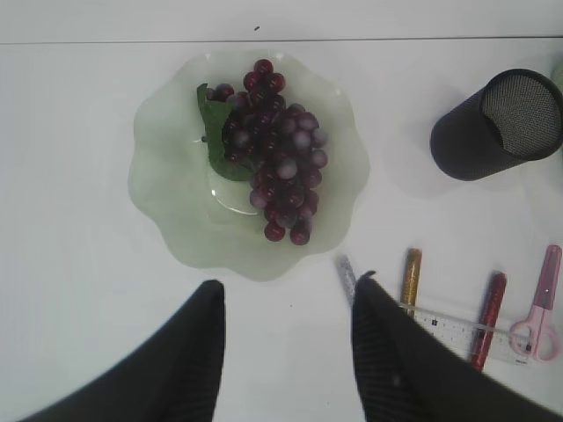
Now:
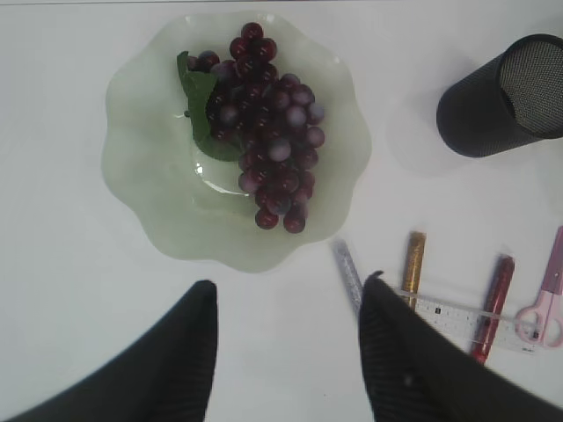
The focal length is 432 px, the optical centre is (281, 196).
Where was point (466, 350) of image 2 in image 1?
[463, 360]
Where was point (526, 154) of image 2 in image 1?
[514, 177]
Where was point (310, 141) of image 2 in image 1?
[315, 162]
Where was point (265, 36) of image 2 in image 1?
[274, 71]
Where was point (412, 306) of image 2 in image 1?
[409, 316]
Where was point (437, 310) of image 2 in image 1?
[434, 322]
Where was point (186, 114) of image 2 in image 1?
[203, 139]
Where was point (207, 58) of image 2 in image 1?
[223, 89]
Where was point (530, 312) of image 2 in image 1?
[523, 326]
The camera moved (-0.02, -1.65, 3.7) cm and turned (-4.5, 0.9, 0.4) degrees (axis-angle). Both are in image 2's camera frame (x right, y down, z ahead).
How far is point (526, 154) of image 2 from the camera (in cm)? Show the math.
Match in image 1: (514, 177)
Lens distortion: small
Without the rotation = (514, 177) rotated by (4.5, -0.9, -0.4) degrees = (507, 142)
Shift in x = 507 − 526 = -19 px
Pixels from centre = 507 − 281 = 226 px
Depth = (focal length × move right − pixels from centre × move ahead) / shift = (432 × (-0.02) − 226 × 3.7) / (-19) = (-8.64 − 836.2) / (-19) = -844.84 / (-19) = 44.5 cm
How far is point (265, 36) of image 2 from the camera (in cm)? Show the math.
Match in image 1: (274, 71)
Lens distortion: small
Without the rotation = (274, 71) rotated by (4.5, -0.9, -0.4) degrees = (266, 33)
Shift in y = 33 − 36 = -3 px, too small to triangulate
Estimated depth ≈ 36.5 cm
